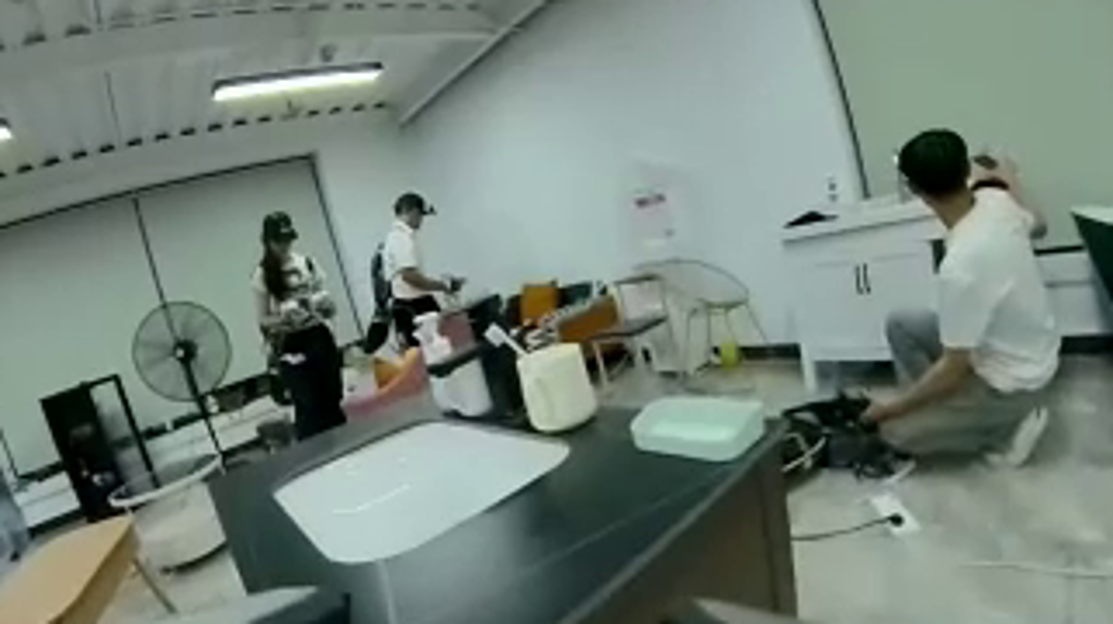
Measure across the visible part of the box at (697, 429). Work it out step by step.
Physical span ≈ 12.9 cm
Opposite edges: (632, 429), (764, 429)
Apparent span = 764 - 632 = 132 px
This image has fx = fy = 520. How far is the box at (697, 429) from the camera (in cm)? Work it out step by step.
Distance from the camera = focal length × physical span / apparent span = 520 × 12.9 / 132 = 50.8 cm
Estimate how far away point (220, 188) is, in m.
4.31
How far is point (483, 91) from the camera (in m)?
4.20
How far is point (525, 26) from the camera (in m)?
3.63
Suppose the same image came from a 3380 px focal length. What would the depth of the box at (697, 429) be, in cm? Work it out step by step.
Distance from the camera = focal length × physical span / apparent span = 3380 × 12.9 / 132 = 330.3 cm
